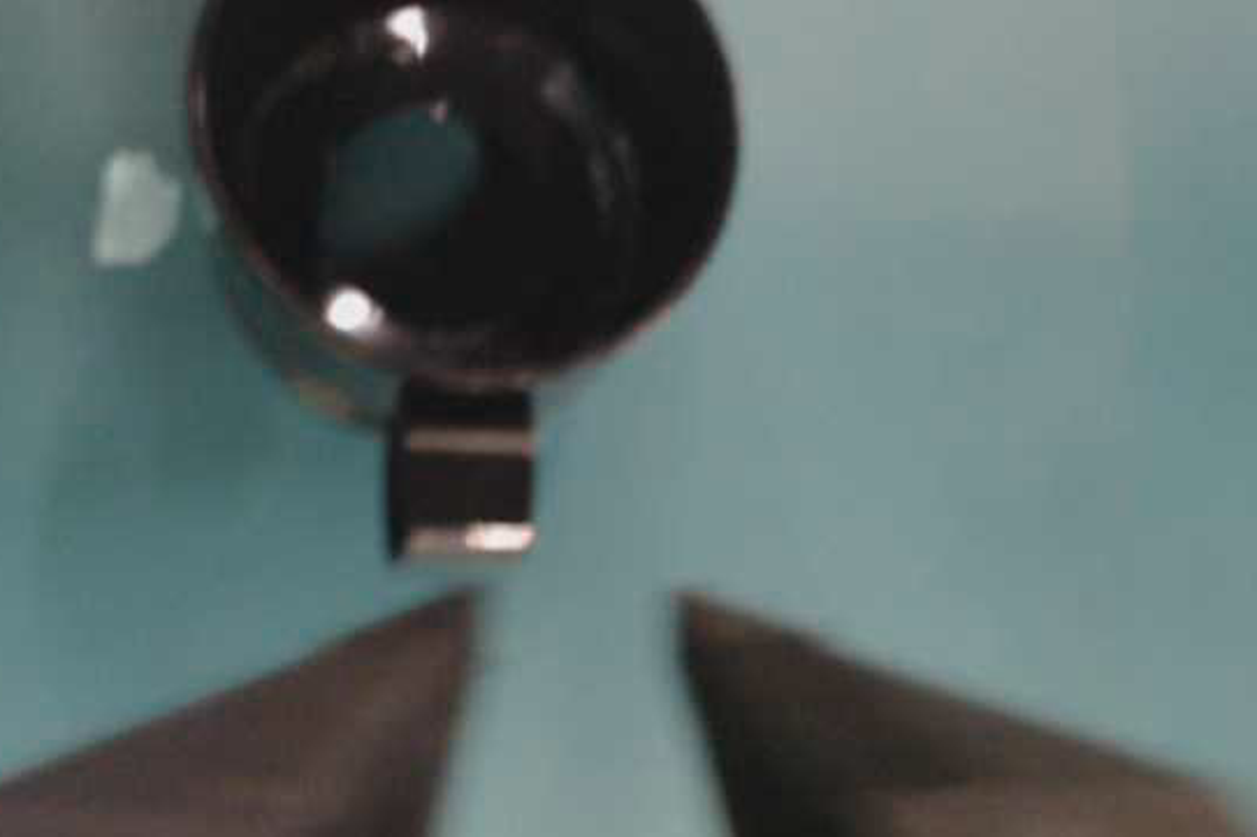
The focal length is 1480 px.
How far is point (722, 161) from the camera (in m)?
0.195
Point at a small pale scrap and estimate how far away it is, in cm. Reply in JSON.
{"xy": [140, 200], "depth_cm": 23.9}
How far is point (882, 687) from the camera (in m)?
0.122
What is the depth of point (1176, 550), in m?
0.273
